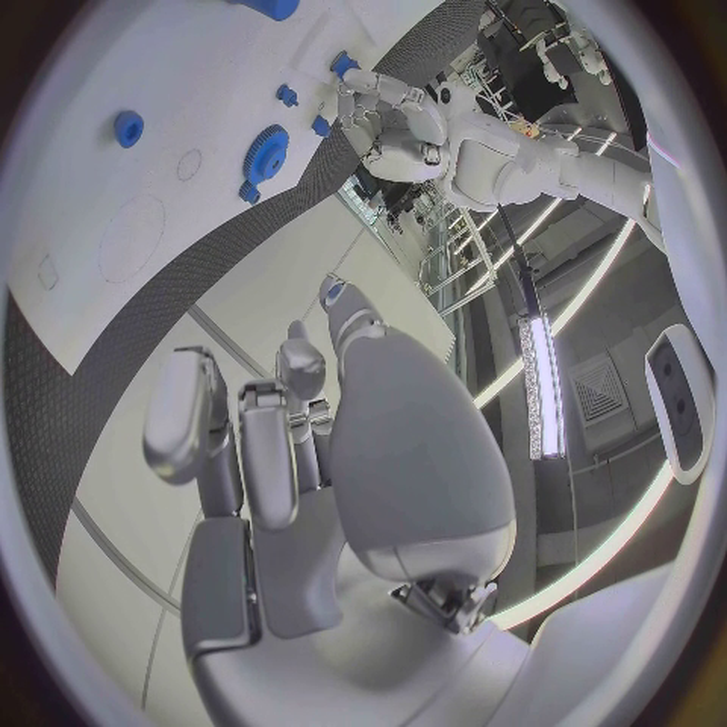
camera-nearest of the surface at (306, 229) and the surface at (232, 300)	The surface at (232, 300).
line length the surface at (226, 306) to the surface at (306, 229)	59 cm.
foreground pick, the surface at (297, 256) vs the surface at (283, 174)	The surface at (283, 174).
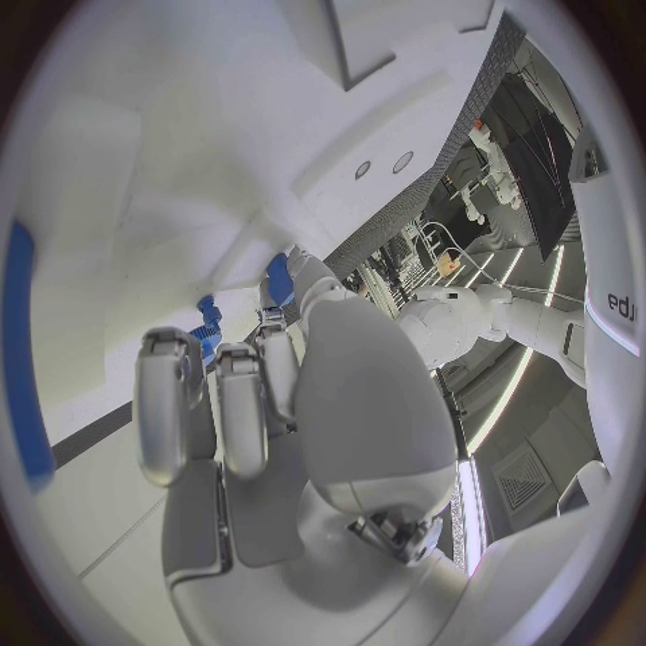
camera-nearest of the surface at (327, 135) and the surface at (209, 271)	The surface at (327, 135).
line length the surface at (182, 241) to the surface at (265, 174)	4 cm.
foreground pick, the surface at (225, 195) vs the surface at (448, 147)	The surface at (225, 195).
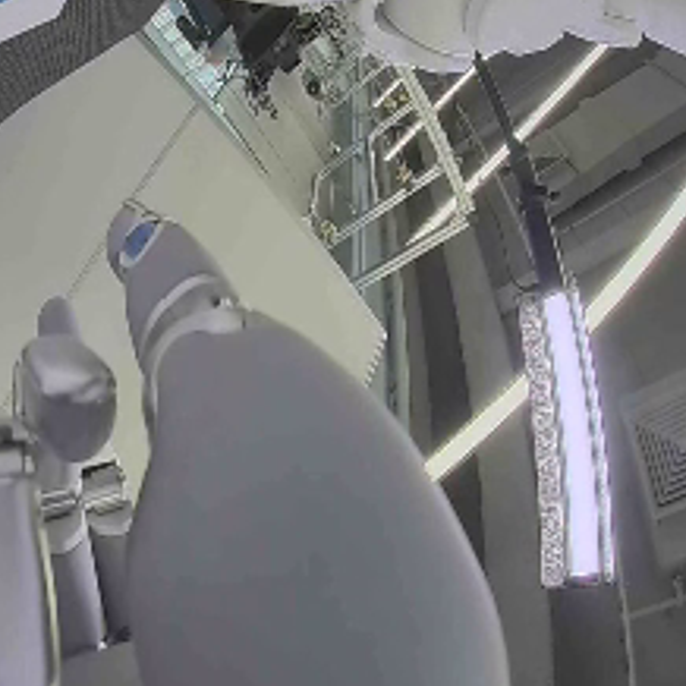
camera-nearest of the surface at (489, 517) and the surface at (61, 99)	The surface at (61, 99).
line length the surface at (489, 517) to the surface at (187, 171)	227 cm.
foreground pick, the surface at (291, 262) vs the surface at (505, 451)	The surface at (291, 262).
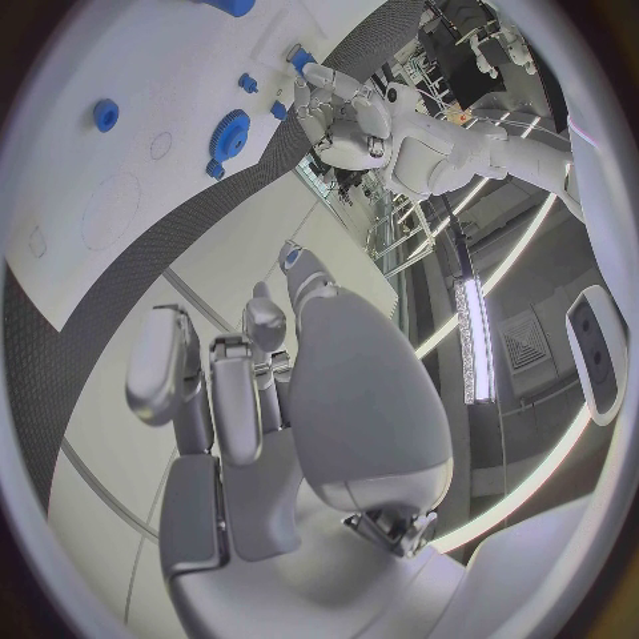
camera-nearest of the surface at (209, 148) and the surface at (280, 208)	The surface at (209, 148).
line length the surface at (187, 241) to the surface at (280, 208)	99 cm.
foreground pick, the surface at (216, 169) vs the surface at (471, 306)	The surface at (216, 169).
